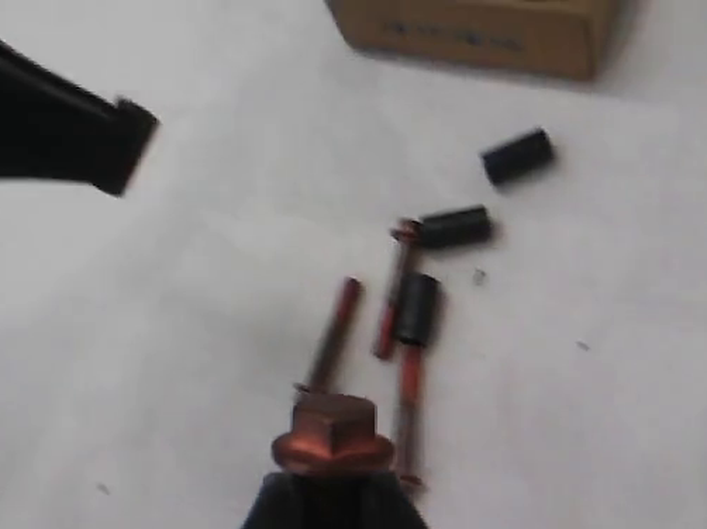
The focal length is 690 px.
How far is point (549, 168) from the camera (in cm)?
35.7
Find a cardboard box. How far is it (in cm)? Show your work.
Location: (489, 34)
Edges: (345, 41), (610, 41)
Apparent size = 610 − 345 = 265 px
Physical size ≈ 15.0 cm
Distance from the camera = focal length × physical size / apparent size = 690 × 15.0 / 265 = 39.1 cm
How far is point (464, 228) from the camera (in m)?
0.351
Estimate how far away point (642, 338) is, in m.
0.316
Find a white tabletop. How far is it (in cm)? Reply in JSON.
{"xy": [82, 366], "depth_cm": 42.6}
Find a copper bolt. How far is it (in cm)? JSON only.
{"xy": [333, 429], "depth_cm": 10.1}
